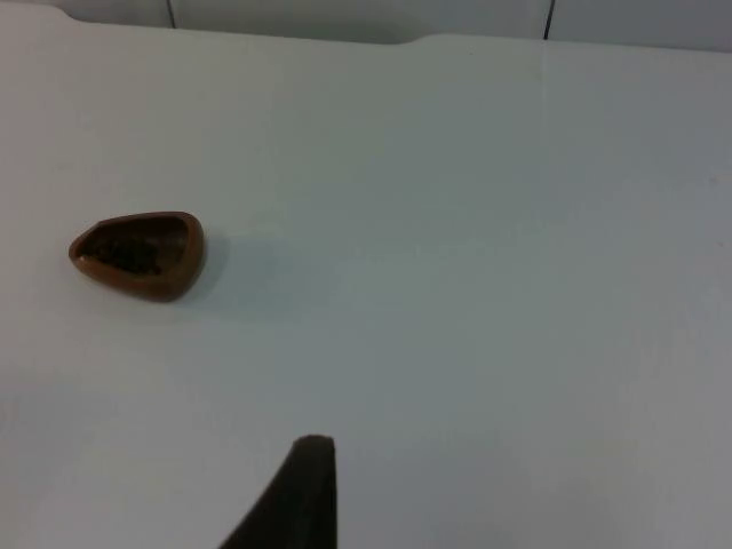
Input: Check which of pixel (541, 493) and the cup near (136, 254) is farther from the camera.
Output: the cup near (136, 254)
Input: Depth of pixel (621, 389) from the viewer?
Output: 44.7 cm
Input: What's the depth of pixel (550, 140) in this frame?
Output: 61.6 cm
